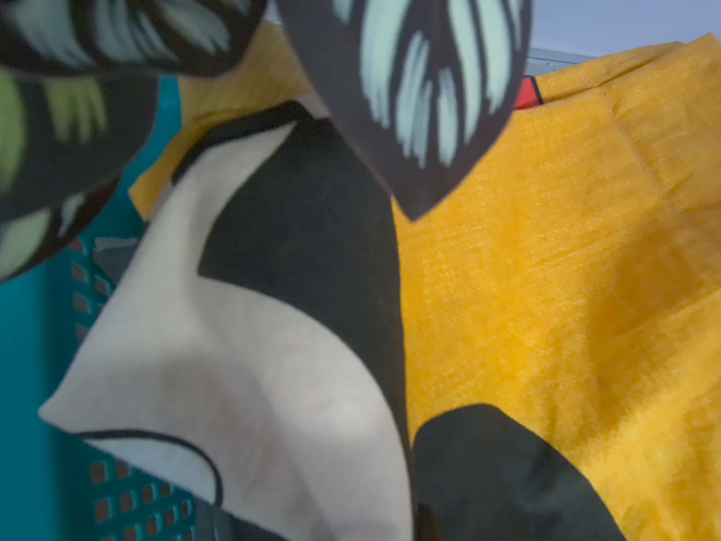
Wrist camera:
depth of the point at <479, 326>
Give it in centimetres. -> 14.0
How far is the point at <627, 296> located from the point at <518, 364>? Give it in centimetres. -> 5.2
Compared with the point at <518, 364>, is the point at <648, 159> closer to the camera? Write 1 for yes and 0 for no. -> 0
